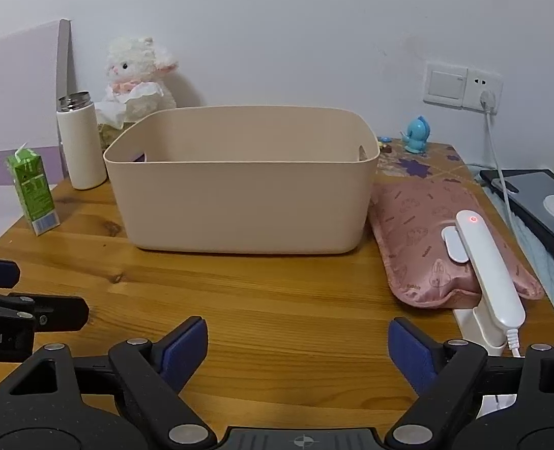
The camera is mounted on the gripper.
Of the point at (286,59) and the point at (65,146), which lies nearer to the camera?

The point at (65,146).

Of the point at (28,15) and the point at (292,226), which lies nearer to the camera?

The point at (292,226).

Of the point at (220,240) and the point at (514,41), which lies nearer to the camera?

The point at (220,240).

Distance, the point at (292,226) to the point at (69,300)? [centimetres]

Somewhere around 23.8 cm.

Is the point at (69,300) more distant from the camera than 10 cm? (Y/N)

Y

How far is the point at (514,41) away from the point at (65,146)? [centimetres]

85.9 cm

